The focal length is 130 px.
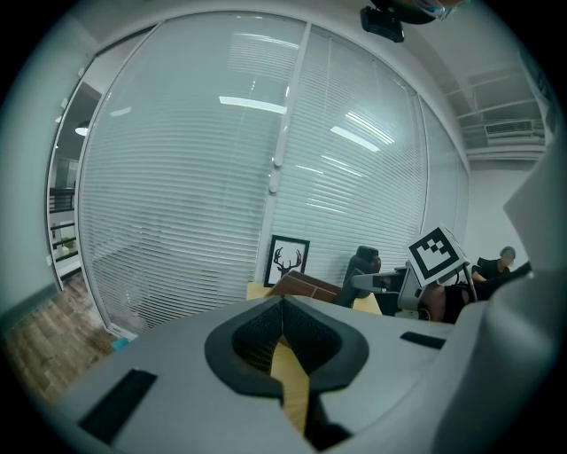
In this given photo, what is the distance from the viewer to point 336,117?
50.8 cm

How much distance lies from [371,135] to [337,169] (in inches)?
13.09

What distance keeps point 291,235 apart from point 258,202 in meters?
0.190

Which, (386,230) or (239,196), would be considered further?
(386,230)

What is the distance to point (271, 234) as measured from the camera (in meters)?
0.529

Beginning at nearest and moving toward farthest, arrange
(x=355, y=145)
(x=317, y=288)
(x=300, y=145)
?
(x=317, y=288), (x=300, y=145), (x=355, y=145)

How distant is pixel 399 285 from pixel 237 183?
531 mm

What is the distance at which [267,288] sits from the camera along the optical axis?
48.3cm

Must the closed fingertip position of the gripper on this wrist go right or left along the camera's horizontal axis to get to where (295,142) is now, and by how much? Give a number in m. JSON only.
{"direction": "right", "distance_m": 0.039}

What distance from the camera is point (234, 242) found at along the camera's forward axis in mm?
499

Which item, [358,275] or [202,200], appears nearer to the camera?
[358,275]

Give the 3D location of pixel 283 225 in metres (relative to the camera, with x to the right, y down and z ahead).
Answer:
(-0.001, -0.007, 0.535)

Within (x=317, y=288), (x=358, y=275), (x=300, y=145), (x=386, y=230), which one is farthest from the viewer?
(x=386, y=230)

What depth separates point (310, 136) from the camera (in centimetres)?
50.1

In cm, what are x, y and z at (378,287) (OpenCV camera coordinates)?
(15.3, 9.8, 18.0)

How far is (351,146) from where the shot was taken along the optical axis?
1.793 ft

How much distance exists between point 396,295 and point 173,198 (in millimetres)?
694

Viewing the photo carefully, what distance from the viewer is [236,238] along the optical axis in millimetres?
500

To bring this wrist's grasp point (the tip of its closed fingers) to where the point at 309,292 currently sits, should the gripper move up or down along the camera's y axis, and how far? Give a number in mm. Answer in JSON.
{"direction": "down", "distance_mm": 113}

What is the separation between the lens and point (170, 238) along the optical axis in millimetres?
440

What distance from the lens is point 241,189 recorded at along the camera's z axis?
1.566ft

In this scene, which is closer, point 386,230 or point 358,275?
point 358,275

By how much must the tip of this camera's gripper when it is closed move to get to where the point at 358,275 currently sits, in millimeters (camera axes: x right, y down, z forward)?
(134, 39, 119)

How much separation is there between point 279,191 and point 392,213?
26.92 inches

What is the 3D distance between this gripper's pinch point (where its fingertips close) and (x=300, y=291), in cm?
25.6

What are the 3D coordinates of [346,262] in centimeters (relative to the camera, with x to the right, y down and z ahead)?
(31.8, 17.6, 63.0)

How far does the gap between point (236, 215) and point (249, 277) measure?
0.257m
